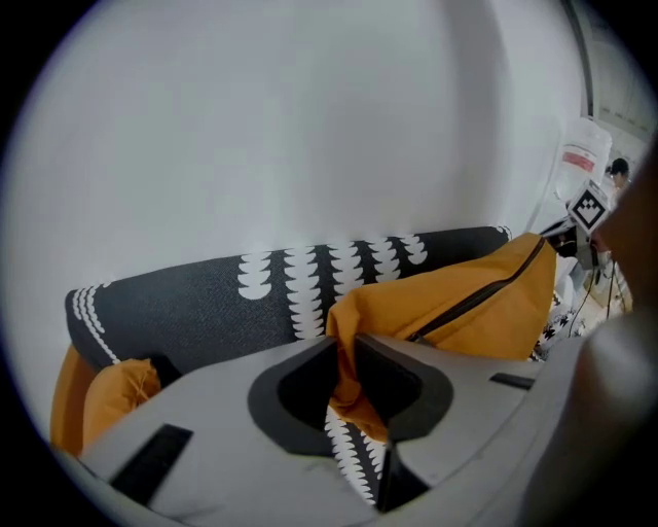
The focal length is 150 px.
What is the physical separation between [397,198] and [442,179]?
0.102 m

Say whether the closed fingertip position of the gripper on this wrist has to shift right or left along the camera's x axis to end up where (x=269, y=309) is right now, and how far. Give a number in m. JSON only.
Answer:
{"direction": "left", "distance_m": 0.095}

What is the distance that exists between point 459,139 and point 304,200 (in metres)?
0.282

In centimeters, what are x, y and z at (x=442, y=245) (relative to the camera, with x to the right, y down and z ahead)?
(21.1, -2.8, 27.0)

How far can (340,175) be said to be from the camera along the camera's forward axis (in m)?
0.184

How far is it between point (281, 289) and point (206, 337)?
0.142 metres

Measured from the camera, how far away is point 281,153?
150 millimetres

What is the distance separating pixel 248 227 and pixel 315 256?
0.100 metres

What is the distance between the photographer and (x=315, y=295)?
0.669 feet

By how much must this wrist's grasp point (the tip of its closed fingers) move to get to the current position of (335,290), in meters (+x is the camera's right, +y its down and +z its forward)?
(-0.008, -0.011, 0.101)

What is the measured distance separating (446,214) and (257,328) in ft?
1.305

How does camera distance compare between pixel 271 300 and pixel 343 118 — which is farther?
pixel 271 300

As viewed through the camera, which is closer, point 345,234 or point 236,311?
point 236,311

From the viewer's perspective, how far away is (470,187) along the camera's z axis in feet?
0.818

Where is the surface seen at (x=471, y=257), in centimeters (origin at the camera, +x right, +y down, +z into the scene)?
(31.0, -0.5, 28.7)

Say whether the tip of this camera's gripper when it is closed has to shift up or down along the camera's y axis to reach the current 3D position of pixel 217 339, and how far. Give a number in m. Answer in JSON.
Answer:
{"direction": "down", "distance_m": 0.063}

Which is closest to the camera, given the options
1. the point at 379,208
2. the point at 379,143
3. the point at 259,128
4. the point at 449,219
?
the point at 259,128

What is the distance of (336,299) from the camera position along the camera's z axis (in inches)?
8.26

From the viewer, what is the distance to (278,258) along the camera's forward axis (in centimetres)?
20.5

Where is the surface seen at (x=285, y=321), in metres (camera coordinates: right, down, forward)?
(-0.068, 0.084, 0.195)

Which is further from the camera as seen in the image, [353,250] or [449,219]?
[449,219]

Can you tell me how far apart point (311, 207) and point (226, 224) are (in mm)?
115

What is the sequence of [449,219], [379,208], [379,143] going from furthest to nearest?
[449,219], [379,208], [379,143]

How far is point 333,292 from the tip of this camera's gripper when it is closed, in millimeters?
101

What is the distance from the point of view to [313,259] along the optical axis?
0.704 feet

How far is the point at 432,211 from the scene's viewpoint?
261mm

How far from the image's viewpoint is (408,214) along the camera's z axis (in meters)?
0.250
